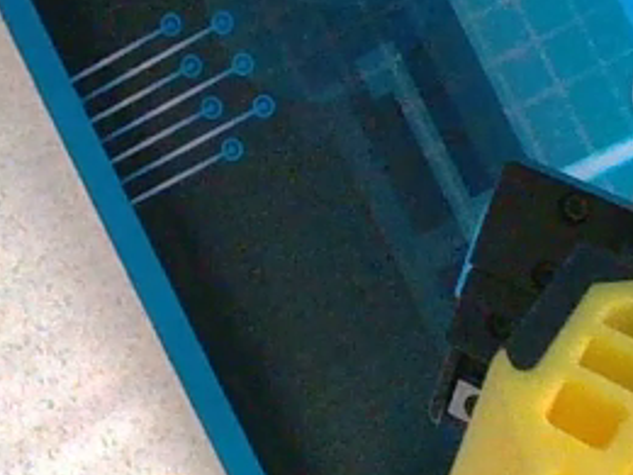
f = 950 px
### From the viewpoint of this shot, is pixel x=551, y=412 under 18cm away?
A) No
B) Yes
B) Yes

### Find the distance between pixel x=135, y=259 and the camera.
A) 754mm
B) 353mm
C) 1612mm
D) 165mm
A) 754mm

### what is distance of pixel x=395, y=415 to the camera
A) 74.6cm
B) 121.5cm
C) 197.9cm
A) 74.6cm

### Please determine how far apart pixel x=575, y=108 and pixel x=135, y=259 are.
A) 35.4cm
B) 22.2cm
A) 35.4cm

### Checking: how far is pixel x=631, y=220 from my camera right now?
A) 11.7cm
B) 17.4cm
B) 17.4cm

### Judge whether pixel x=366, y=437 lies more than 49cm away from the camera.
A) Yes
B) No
A) Yes

